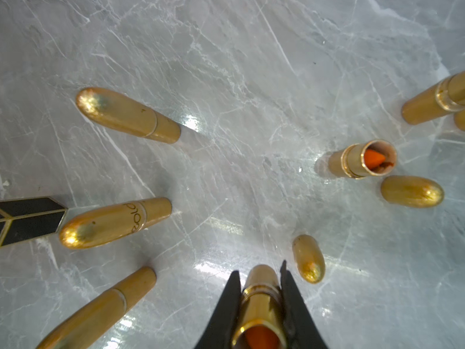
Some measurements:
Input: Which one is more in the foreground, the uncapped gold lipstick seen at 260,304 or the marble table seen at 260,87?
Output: uncapped gold lipstick
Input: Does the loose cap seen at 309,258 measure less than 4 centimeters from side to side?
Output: Yes.
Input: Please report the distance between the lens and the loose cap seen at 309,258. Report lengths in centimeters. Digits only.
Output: 12
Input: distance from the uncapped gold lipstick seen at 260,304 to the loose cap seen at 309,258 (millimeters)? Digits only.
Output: 57
